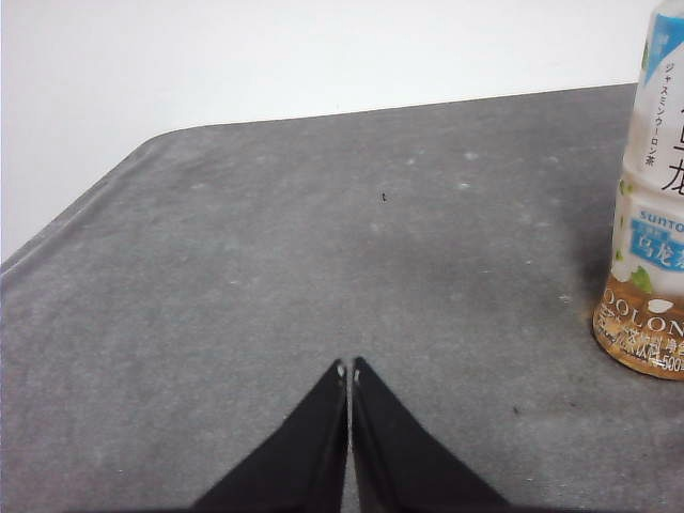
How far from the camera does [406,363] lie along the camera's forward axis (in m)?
0.28

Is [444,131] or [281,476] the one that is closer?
[281,476]

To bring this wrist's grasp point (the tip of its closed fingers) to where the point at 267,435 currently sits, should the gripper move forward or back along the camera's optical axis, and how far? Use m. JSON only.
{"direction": "forward", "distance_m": 0.131}

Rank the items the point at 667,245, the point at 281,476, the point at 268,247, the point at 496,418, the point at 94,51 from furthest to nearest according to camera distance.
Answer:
the point at 94,51
the point at 268,247
the point at 496,418
the point at 667,245
the point at 281,476

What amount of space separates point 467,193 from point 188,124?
442mm

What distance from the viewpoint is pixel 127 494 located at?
23.6cm

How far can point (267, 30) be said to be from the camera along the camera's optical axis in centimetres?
62.4

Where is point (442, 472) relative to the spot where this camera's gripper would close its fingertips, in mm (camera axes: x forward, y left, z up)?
(-50, -13, -3)

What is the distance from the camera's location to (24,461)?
10.18 inches

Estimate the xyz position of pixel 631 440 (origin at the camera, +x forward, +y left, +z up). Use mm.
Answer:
(225, -130, -85)

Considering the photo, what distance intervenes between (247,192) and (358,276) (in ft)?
0.66

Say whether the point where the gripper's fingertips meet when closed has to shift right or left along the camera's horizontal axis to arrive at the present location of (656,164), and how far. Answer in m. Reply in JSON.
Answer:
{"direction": "right", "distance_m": 0.129}

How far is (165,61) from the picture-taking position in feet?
2.15

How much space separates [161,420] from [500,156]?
398 millimetres

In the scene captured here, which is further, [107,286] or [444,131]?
[444,131]

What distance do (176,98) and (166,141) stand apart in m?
0.06

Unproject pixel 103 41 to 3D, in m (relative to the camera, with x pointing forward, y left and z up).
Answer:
(0.646, 0.327, 0.287)

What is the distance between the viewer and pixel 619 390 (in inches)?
9.81

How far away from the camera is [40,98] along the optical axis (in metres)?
0.69

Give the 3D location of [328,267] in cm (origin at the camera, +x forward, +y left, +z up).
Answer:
(37.4, 1.7, -0.8)

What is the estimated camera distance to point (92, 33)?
64.2 centimetres

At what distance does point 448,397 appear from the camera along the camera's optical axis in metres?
0.26

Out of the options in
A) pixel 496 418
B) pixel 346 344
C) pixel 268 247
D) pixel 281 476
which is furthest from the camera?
pixel 268 247

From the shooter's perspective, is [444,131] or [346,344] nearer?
[346,344]

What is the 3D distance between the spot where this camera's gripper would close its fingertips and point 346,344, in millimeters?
180

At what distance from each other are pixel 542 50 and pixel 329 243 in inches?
16.29

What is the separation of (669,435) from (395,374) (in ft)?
0.44
